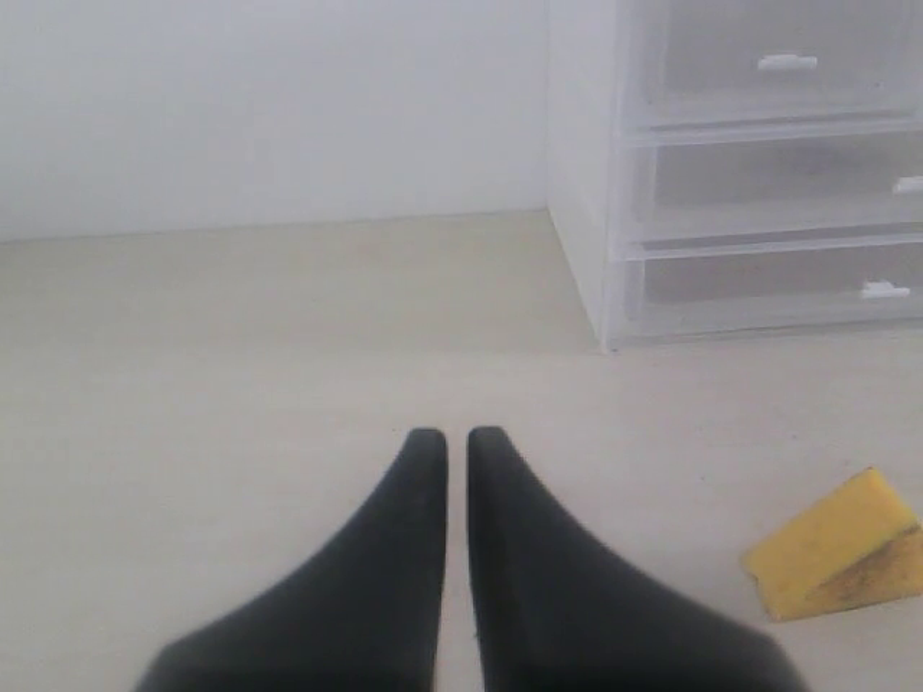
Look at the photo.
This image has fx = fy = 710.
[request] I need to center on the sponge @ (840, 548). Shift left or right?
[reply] Should be right.
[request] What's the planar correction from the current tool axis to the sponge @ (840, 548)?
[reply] It's 0.157m to the right and 0.125m down in the gripper's frame.
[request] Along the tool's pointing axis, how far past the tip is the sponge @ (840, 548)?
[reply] The sponge @ (840, 548) is 0.145m ahead.
